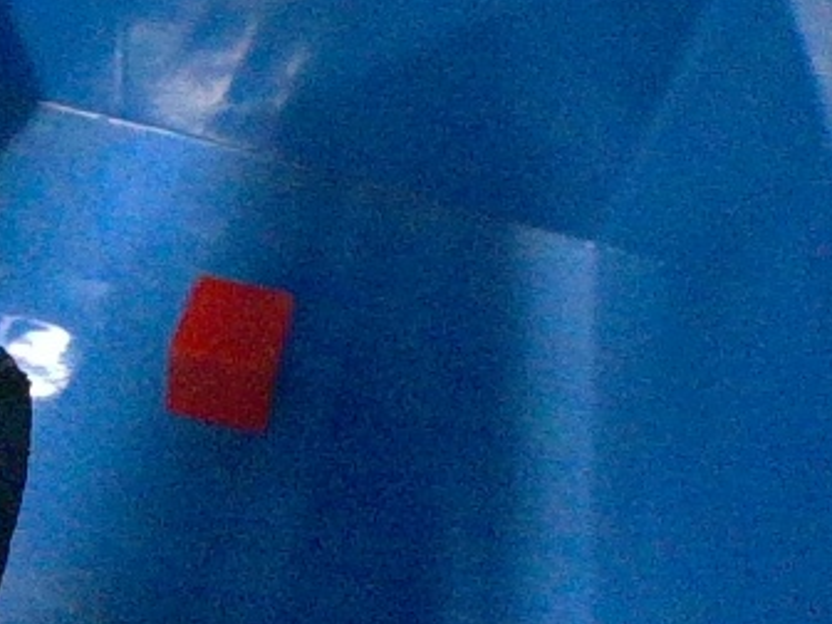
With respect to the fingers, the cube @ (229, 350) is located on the left.
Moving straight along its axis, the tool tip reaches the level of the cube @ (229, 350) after 7 in.
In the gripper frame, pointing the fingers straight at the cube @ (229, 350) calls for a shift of 2 in left and 6 in down.
